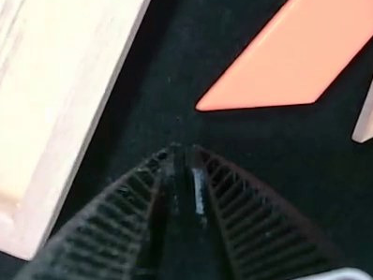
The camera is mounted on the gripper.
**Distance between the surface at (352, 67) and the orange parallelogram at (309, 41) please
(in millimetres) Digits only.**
19

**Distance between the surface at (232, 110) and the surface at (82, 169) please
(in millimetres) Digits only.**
50

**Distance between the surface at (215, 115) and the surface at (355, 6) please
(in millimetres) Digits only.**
54

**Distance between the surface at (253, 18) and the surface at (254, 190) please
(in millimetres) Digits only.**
54

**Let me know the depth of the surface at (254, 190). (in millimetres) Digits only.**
112

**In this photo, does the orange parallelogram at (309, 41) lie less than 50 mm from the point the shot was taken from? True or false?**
False.

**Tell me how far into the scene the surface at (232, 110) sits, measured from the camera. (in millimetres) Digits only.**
134

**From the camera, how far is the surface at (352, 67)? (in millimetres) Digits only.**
132

